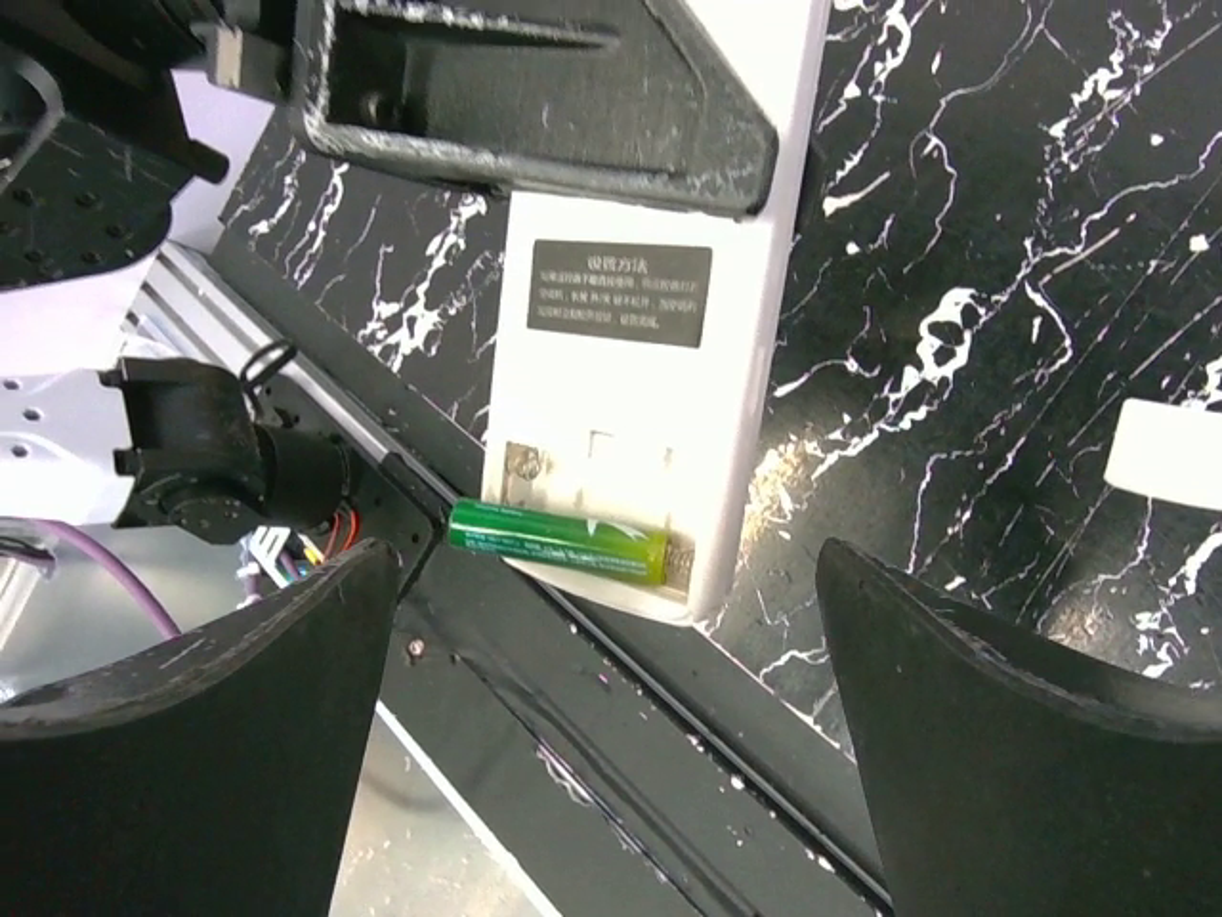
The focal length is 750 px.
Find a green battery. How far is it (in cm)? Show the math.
Pixel: (608, 549)
Endpoints: (451, 519), (689, 565)
Apparent span = √((689 - 451)² + (565 - 519)²) = 242 px
Physical span ≈ 4.6 cm
Distance from the camera = focal length × physical span / apparent span = 750 × 4.6 / 242 = 14.3 cm
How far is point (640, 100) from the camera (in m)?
0.117
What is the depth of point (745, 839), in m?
0.347
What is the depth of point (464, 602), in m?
0.437
